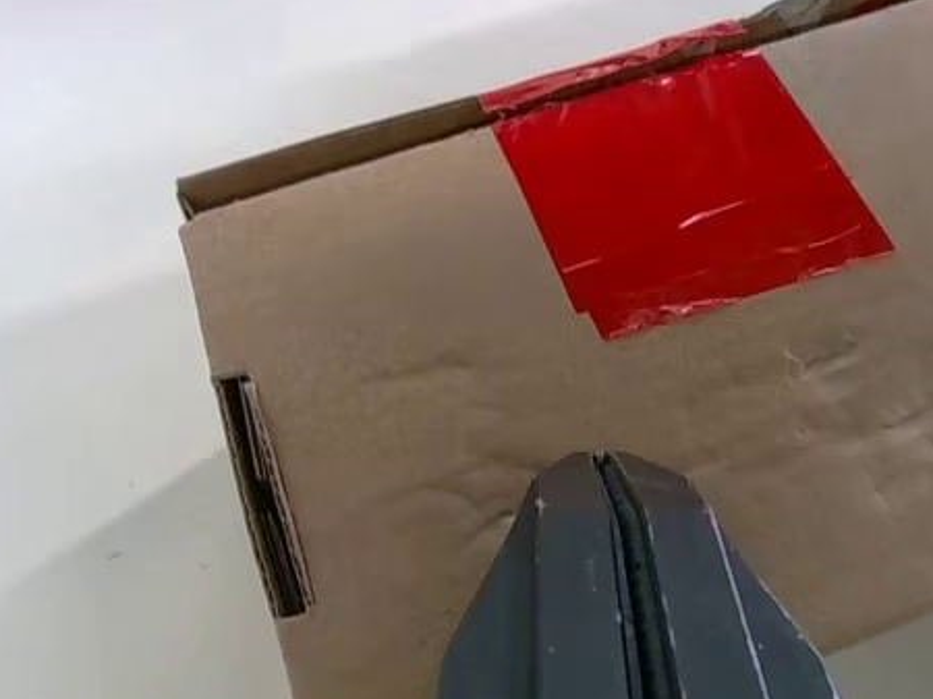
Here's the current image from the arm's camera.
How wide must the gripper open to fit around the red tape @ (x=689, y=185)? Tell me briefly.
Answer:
Best guess: 4.5 centimetres.
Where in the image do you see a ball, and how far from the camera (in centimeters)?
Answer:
This photo doesn't show any ball.
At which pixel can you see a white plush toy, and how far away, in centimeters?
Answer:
I can't find the white plush toy in this picture.
